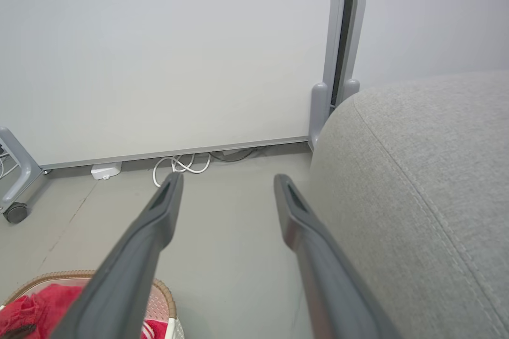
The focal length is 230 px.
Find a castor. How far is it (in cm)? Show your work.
Position in the image: (16, 212)
Edges: (8, 221), (25, 204)
Size in pixels = sqrt((25 - 8)^2 + (221 - 204)^2) = 24 px
Real size: about 6.9 cm
Depth = focal length * real size / size in pixels = 230 * 6.9 / 24 = 66.1 cm
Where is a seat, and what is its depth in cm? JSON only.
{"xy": [440, 189], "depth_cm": 17.6}
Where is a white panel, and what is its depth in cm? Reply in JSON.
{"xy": [166, 70], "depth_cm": 57.7}
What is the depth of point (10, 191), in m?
0.698
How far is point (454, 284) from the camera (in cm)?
13.8
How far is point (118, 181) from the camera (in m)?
0.788
